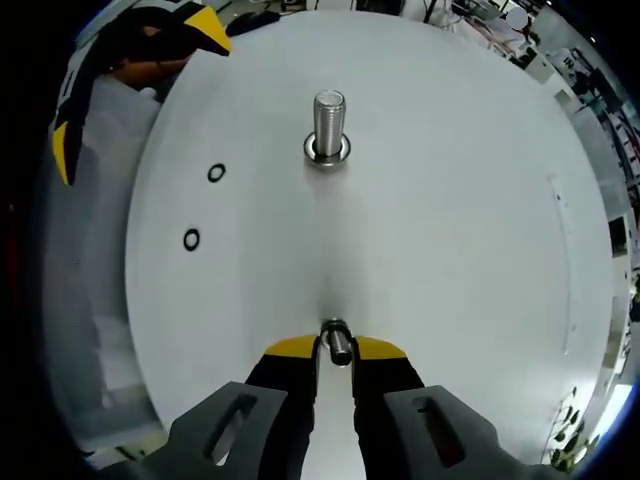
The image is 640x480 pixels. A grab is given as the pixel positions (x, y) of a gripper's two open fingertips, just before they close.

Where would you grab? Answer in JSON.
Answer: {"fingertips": [[297, 131], [357, 132]]}

